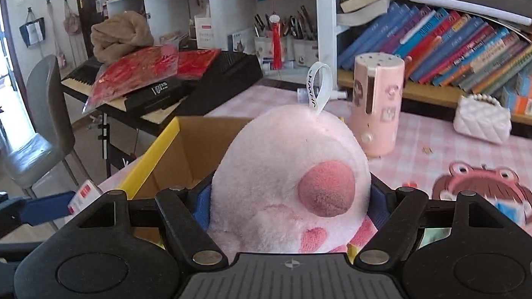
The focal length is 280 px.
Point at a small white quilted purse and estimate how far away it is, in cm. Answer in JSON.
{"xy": [483, 117], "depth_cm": 45.5}
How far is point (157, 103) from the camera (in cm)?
63.0
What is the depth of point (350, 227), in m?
0.10
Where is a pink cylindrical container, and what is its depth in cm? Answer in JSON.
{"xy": [377, 106], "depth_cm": 42.4}
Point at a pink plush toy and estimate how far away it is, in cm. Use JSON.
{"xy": [289, 178], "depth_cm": 9.1}
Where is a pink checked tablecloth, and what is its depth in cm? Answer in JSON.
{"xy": [434, 144], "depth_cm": 48.4}
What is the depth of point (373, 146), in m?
0.46
